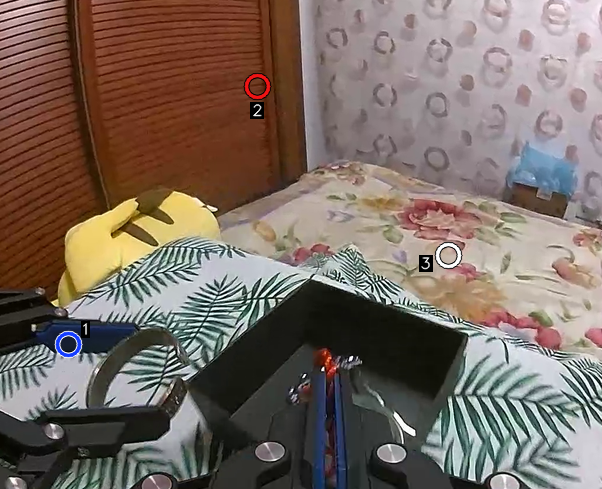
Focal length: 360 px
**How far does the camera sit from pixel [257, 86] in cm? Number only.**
123.6

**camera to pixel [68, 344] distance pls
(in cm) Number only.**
15.6

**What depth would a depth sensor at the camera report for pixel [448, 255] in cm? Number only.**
91.1

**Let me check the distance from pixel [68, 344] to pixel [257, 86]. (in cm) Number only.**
125.1

